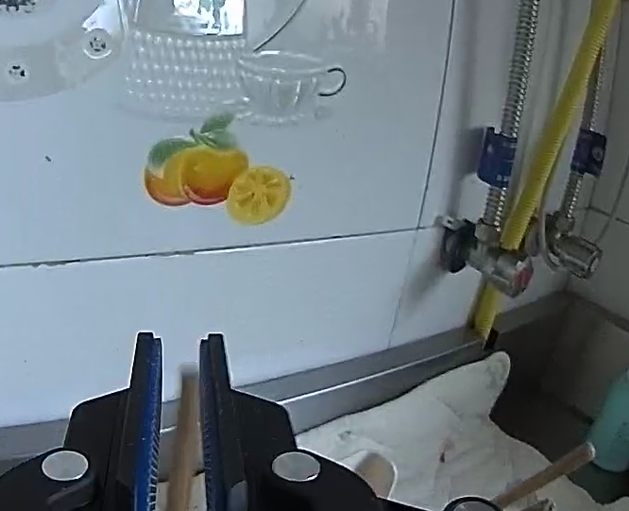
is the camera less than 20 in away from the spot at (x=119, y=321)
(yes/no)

yes

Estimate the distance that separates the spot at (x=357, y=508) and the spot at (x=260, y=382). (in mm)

~355 mm

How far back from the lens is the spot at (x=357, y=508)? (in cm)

~7.6 cm

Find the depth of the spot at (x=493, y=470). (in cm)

~53.0 cm

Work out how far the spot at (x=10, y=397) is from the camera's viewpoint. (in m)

~0.304 m

